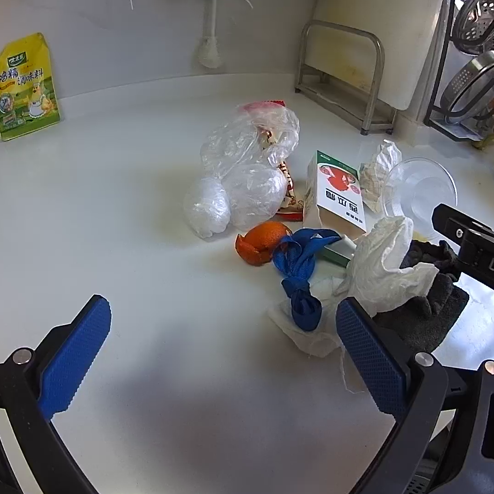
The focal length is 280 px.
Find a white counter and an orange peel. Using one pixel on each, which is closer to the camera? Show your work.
White counter: pixel (63, 234), depth ~ 22.6 cm
Orange peel: pixel (263, 243), depth ~ 19.8 cm
Depths: 19.8 < 22.6
Closer to the camera: orange peel
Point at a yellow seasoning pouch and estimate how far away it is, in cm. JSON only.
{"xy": [24, 89], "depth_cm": 36.1}
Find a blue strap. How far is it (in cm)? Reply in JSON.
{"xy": [300, 275], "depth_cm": 18.3}
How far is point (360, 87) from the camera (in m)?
0.389
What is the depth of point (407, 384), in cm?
5.6
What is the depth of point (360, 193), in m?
0.242
